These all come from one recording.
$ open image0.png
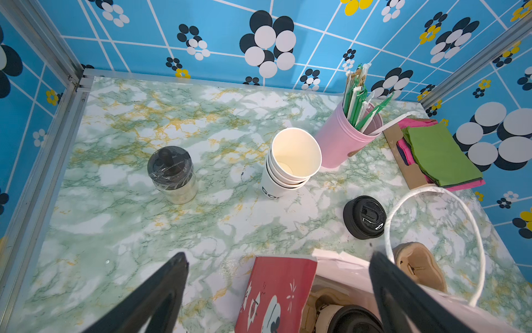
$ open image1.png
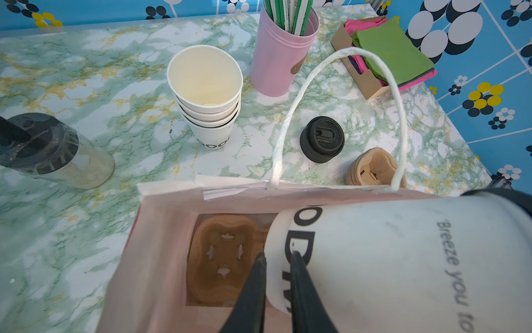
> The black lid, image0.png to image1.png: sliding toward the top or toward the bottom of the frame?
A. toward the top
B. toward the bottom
A
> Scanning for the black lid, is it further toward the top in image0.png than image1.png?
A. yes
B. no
B
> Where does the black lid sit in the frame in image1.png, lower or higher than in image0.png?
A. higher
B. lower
A
